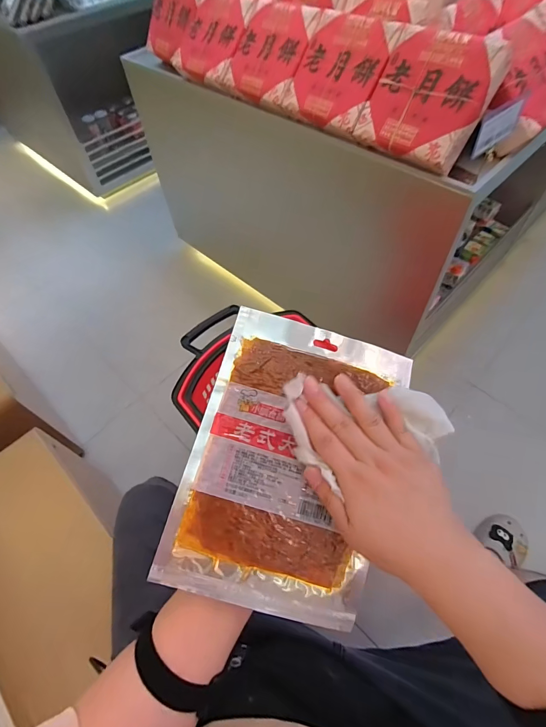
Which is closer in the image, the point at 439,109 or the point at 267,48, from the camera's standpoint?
the point at 439,109

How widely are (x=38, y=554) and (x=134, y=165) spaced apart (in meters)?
1.703

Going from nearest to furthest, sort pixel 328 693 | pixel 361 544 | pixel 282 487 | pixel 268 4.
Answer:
1. pixel 361 544
2. pixel 282 487
3. pixel 328 693
4. pixel 268 4

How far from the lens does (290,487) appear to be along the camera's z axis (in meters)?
0.324

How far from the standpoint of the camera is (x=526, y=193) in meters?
1.238

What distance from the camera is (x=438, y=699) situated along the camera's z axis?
0.411 m

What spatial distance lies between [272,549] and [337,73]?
83.5cm

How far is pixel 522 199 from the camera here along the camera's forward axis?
1.251m

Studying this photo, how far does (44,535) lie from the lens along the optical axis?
0.710 m

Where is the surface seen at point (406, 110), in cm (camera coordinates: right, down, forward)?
(23.5, -44.7, 64.1)

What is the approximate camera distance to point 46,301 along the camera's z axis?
1404mm

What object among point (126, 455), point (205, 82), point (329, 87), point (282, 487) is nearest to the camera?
point (282, 487)

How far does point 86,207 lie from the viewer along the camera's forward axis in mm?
1799

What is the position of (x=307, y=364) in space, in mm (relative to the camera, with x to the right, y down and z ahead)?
(32, 1, 340)

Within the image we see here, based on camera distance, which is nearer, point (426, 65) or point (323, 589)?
point (323, 589)

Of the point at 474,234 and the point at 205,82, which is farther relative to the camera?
the point at 474,234

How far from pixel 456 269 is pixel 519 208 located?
1.425 feet

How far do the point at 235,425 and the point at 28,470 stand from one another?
2.106ft

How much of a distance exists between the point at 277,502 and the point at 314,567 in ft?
0.198

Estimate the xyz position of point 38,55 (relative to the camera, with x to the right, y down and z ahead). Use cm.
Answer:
(-87.3, -114.8, 135.2)

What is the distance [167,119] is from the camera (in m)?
1.236

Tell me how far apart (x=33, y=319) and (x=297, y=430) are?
1446mm

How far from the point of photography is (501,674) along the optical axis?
241 mm
